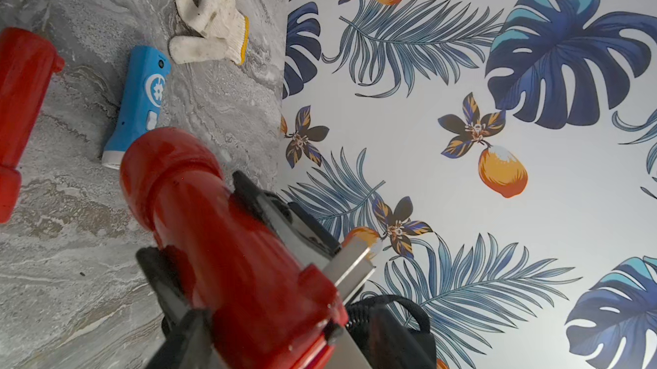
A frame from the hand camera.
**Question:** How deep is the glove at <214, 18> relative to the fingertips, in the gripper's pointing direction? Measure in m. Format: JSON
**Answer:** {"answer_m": 0.382}

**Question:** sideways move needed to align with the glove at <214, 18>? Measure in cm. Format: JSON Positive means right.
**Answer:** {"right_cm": -9.8}

